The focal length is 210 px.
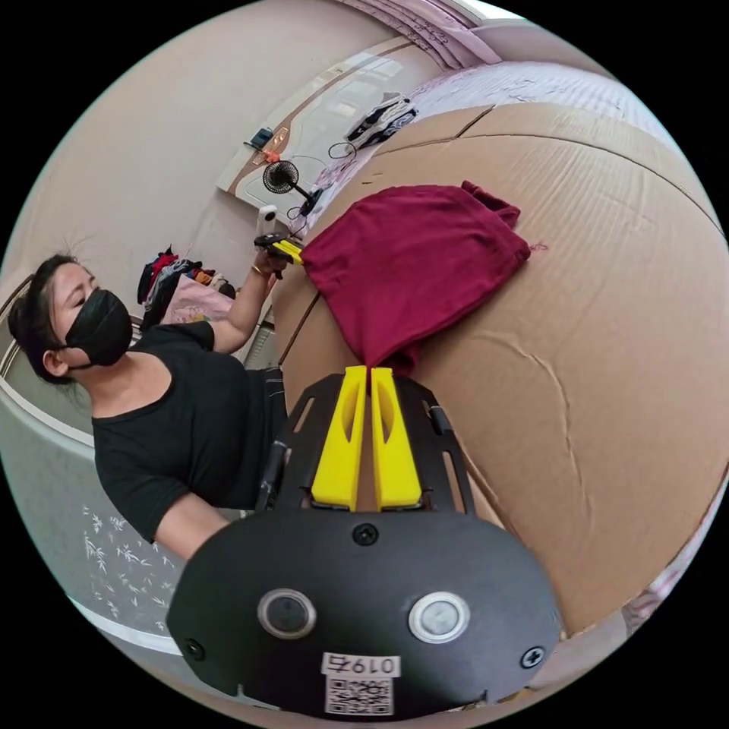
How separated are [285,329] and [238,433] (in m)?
0.471

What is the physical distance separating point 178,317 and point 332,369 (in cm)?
189.0

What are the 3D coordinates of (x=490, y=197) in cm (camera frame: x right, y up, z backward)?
(23.1, 31.8, -27.1)

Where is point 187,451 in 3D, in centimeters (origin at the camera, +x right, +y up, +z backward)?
(-45.1, -20.7, -40.6)

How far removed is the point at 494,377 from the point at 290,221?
2.082 metres

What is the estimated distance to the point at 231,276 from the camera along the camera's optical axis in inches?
75.45

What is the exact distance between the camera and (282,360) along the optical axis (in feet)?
2.567

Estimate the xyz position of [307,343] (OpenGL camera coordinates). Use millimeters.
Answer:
(-181, 86, -663)

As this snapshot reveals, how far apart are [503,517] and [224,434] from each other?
0.646 meters

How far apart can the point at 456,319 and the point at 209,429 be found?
2.084 feet

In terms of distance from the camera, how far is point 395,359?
0.342m

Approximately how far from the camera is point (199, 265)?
1.587 metres

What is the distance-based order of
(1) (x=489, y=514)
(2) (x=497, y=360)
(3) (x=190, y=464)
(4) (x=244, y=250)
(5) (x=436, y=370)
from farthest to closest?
1. (4) (x=244, y=250)
2. (3) (x=190, y=464)
3. (5) (x=436, y=370)
4. (2) (x=497, y=360)
5. (1) (x=489, y=514)

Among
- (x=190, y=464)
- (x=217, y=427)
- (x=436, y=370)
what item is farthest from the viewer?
(x=217, y=427)

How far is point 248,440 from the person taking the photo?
0.584 m

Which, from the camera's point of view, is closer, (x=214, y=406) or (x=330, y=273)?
(x=214, y=406)

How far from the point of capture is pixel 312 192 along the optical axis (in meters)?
1.358

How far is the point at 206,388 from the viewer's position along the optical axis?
52.0 cm

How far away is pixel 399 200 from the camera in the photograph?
18.99 inches

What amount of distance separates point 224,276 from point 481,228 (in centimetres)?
248.2

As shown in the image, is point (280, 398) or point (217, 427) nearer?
point (217, 427)

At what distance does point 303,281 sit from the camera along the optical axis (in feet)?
2.809

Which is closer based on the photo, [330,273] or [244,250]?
[330,273]
